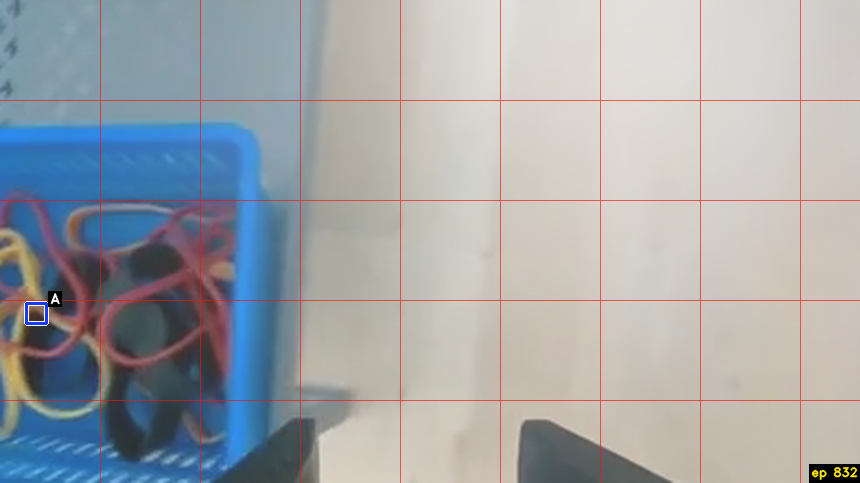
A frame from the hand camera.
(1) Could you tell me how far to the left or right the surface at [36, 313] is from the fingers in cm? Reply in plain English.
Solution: Best guess: 12.3 centimeters to the left.
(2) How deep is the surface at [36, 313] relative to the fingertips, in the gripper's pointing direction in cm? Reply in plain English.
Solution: Approximately 13.7 centimeters.
